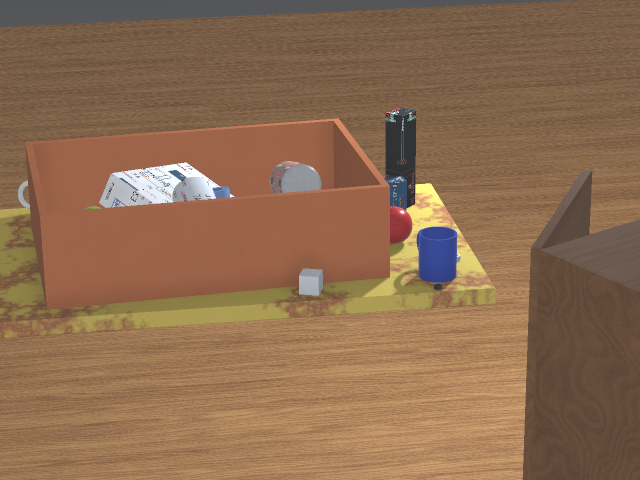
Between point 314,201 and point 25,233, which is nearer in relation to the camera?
point 314,201

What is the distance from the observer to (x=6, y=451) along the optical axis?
4.096m

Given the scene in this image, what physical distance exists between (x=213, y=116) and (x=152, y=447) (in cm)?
253.6

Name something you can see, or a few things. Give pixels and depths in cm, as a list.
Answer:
- cube (311,281): 304.5 cm
- mug (437,254): 308.0 cm

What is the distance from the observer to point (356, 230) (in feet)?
10.101

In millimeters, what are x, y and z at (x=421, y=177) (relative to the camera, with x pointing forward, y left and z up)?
(5823, -333, 205)

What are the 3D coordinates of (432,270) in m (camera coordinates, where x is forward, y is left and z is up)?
(3.093, -0.196, -0.053)

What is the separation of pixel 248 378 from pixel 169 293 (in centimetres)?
141.9

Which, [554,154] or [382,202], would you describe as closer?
[382,202]

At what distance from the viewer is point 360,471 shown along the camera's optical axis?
13.091ft

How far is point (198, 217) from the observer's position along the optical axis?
9.866ft

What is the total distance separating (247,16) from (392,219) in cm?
470.4

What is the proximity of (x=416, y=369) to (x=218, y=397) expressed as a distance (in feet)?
1.685

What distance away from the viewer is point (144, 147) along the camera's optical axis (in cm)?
335.0

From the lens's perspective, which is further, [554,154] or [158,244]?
[554,154]

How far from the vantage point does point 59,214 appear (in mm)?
2952

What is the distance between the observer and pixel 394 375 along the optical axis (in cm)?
444.7

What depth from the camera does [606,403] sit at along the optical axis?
7.221 feet
